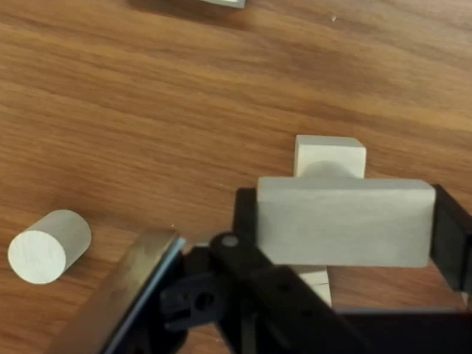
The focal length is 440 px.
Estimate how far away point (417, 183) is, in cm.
16.7
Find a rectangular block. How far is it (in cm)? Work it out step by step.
Position in the image: (345, 226)
Edge pixels: (344, 266), (346, 177)
Size in pixels = sqrt((346 - 344)^2 + (266 - 177)^2) = 89 px
True size ≈ 3.4 cm
Depth = focal length * true size / size in pixels = 440 * 3.4 / 89 = 16.8 cm
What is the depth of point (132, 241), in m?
0.252
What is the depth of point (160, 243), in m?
0.115
